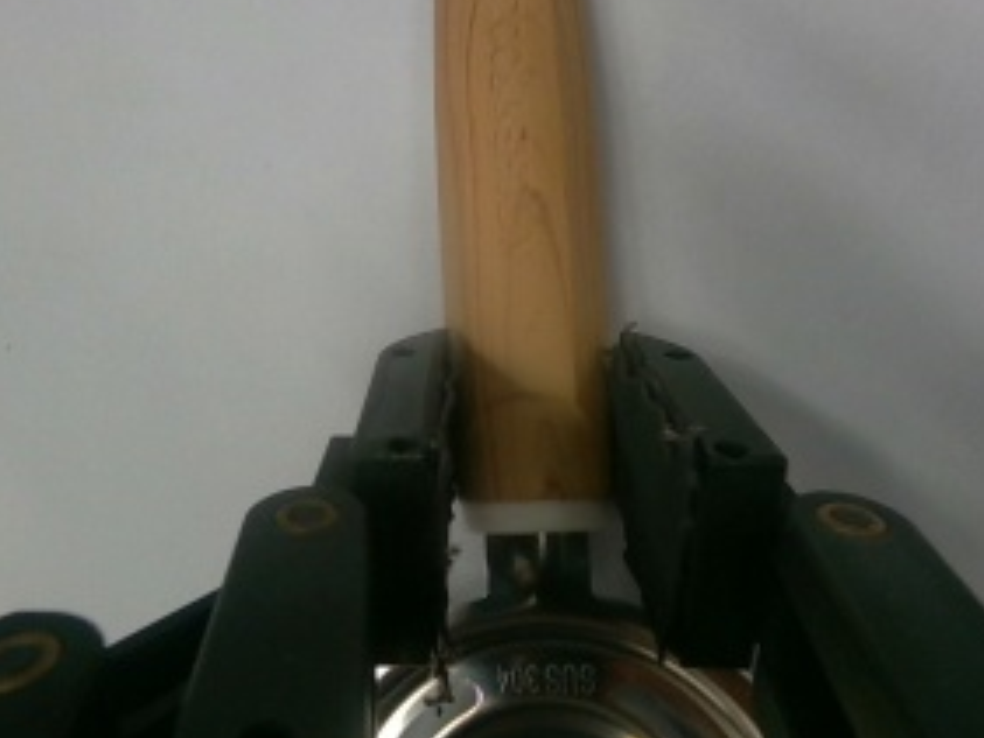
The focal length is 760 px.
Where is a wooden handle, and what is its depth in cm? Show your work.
Pixel: (516, 173)
Edges: (441, 226), (598, 217)
Apparent size = sqrt((598 - 441)**2 + (226 - 217)**2) = 157 px
True size ~ 2.0 cm
Depth = focal length * true size / apparent size = 760 * 2.0 / 157 = 9.7 cm
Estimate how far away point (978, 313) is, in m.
0.11
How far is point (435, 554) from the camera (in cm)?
7.6
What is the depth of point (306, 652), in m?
0.06
